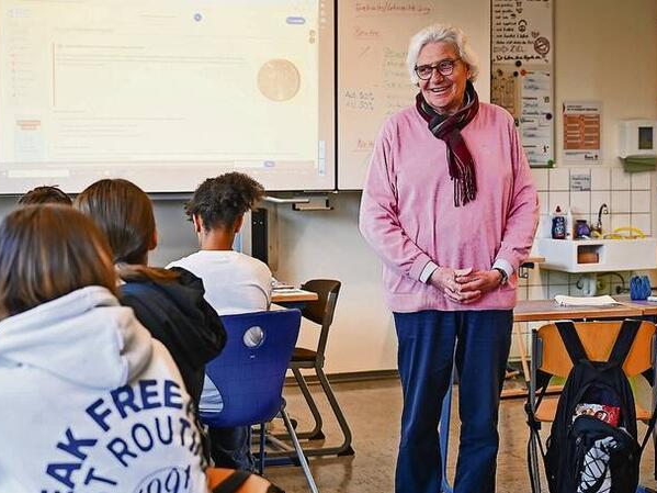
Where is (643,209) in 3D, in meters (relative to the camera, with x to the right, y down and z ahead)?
(2.07, -0.25, 6.84)

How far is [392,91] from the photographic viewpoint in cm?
591

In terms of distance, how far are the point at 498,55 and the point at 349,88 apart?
1.11 m

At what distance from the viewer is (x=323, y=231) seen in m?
6.15

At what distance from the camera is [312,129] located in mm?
5792

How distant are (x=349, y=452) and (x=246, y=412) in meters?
1.40

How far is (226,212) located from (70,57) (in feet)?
7.77

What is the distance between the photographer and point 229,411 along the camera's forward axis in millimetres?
3199

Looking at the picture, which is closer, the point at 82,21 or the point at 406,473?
the point at 406,473

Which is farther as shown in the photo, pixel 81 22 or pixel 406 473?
pixel 81 22

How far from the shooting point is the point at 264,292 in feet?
10.9

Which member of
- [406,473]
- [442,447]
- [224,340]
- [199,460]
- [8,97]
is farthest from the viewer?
[8,97]

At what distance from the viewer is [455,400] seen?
5.58 meters

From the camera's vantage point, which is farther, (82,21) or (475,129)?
(82,21)

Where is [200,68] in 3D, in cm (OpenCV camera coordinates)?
(-69, -96, 557)

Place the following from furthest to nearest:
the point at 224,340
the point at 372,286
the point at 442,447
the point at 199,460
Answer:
the point at 372,286
the point at 442,447
the point at 224,340
the point at 199,460

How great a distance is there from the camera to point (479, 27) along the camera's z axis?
20.1 feet

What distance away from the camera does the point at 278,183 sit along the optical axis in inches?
227

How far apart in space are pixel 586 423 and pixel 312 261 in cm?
315

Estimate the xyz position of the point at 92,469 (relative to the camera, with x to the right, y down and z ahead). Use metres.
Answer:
(-0.33, 0.31, 1.43)

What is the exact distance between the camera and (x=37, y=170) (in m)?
5.31

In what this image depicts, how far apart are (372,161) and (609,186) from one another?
4024 millimetres

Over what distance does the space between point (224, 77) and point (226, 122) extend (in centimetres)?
24
